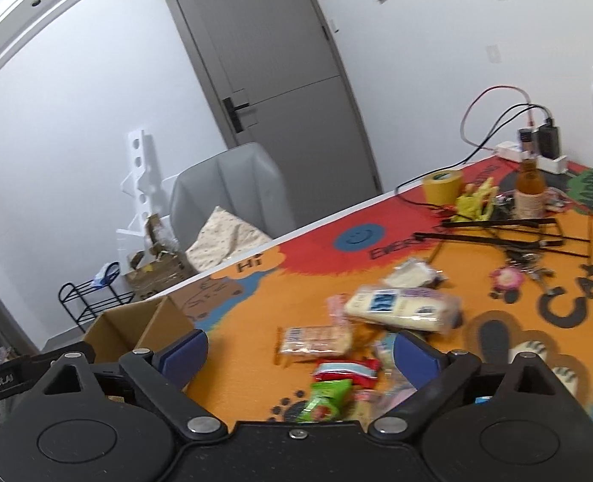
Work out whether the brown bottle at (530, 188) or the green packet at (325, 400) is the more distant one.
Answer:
The farther one is the brown bottle.
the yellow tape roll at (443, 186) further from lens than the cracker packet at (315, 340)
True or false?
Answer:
true
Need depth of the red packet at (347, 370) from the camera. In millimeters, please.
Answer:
Around 303 mm.
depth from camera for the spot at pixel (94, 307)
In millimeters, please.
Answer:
Around 2201 mm.
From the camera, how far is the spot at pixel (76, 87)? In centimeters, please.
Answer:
It's 159.0 cm away.
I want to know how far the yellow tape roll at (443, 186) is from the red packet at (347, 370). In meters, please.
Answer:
Just about 0.384 m.
